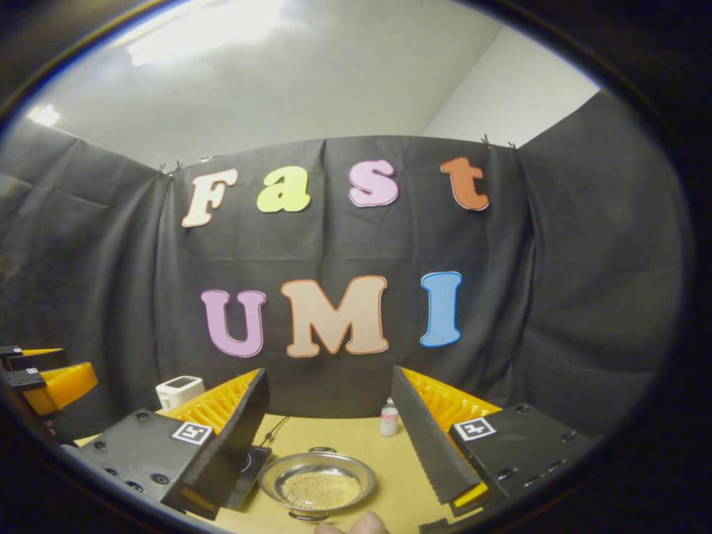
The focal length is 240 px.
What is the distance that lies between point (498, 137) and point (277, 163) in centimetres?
125.1

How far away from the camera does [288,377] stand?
0.769 m

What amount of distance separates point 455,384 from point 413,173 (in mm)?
997

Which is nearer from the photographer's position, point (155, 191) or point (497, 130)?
point (155, 191)

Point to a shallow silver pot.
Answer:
(317, 486)

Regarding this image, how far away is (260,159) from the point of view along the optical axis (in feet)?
2.967

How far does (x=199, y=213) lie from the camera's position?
32.99 inches

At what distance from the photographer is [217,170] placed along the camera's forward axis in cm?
88.5

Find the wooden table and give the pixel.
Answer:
(388,460)

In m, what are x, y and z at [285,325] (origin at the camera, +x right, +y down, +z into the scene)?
(-0.247, 0.236, 0.795)

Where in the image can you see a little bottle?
(389, 417)

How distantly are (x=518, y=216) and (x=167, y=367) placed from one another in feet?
5.533

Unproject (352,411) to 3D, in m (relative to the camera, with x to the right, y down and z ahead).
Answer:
(0.004, 0.643, 0.772)

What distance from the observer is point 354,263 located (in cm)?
84.5

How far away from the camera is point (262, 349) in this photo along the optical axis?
776 millimetres

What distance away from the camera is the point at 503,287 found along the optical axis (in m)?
0.828

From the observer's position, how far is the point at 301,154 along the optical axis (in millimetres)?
919

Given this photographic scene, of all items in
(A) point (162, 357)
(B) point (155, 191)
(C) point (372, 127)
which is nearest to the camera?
(A) point (162, 357)

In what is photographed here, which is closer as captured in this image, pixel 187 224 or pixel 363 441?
pixel 363 441

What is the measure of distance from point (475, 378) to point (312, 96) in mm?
1996
